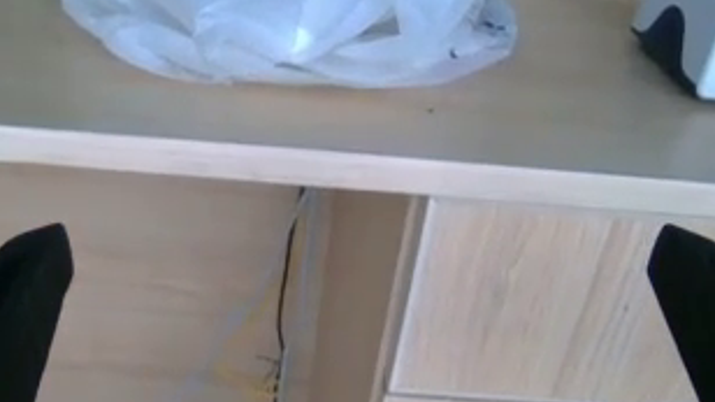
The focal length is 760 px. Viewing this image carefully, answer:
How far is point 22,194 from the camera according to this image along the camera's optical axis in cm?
83.6

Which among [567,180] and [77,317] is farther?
[77,317]

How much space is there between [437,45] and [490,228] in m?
0.086

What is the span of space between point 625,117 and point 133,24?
0.248 m

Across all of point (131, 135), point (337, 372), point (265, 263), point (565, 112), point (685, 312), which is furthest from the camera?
point (265, 263)

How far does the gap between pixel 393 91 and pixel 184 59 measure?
10.4 cm

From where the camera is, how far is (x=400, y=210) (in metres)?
0.385

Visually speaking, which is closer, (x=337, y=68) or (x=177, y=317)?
(x=337, y=68)

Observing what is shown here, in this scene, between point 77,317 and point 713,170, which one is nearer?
point 713,170

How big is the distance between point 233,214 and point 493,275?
0.528 meters

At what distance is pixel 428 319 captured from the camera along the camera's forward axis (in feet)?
1.238

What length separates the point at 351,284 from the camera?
1.838 feet

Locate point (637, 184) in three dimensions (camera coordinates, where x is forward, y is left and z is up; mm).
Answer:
(339, -121, 6)

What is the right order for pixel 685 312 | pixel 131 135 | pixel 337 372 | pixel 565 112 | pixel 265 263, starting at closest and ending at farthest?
pixel 685 312 → pixel 131 135 → pixel 565 112 → pixel 337 372 → pixel 265 263

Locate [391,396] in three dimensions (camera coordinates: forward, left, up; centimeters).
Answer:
(41.0, -1.9, -10.8)

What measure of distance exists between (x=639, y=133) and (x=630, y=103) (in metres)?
0.036

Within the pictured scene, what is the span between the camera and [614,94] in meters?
0.416

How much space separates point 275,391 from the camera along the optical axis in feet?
3.266

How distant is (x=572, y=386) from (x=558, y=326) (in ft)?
0.156

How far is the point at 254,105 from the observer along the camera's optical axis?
359 millimetres

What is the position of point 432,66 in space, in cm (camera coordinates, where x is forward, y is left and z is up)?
(37.6, -3.6, 6.3)

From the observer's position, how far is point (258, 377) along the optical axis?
38.69 inches

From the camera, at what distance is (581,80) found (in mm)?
431
